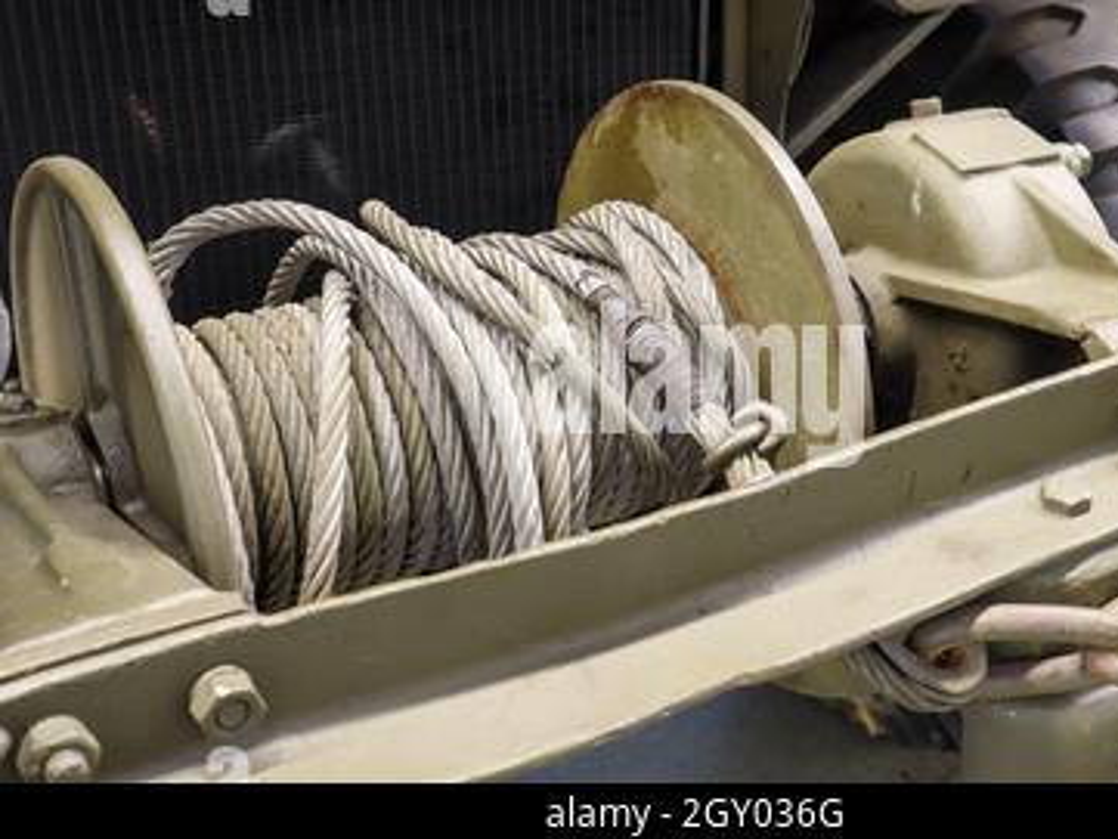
1. What depth does the camera see the cable drum seen at (x=459, y=388) at?
About 1.26 m.
